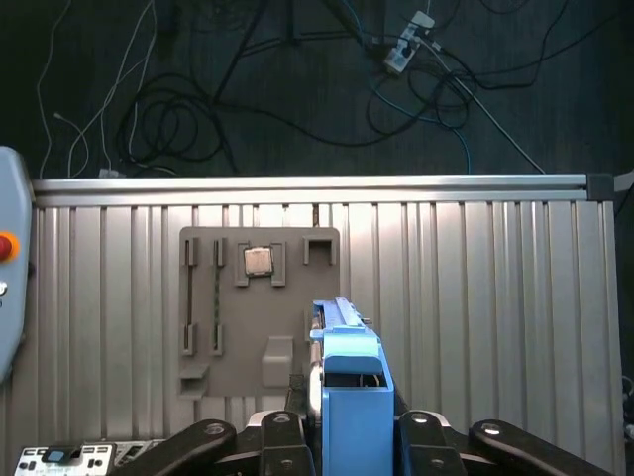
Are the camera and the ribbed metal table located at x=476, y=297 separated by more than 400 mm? Yes
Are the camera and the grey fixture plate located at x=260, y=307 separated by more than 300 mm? Yes
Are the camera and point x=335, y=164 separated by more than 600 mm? Yes
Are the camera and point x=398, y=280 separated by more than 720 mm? No
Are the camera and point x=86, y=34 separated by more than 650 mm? Yes
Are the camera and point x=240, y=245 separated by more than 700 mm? No
